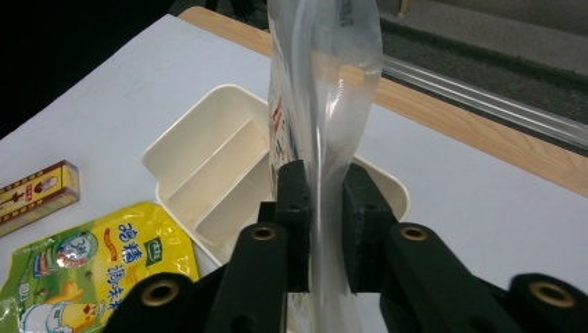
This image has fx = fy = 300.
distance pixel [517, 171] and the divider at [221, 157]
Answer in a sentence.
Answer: Pixel [517, 171] and the divider at [221, 157] sit about 313 mm from each other.
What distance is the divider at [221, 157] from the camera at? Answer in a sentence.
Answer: Looking through the camera, the divider at [221, 157] is about 324 mm away.
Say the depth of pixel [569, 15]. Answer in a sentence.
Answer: The depth at pixel [569, 15] is 1186 mm.
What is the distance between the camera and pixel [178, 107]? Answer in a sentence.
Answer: Pixel [178, 107] appears at a camera distance of 452 mm.
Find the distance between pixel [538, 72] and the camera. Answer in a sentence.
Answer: Looking through the camera, pixel [538, 72] is about 1088 mm away.
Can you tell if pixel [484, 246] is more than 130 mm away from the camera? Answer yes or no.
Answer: yes
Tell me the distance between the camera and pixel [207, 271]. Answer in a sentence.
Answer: Along the camera's viewing axis, pixel [207, 271] is 318 mm out.
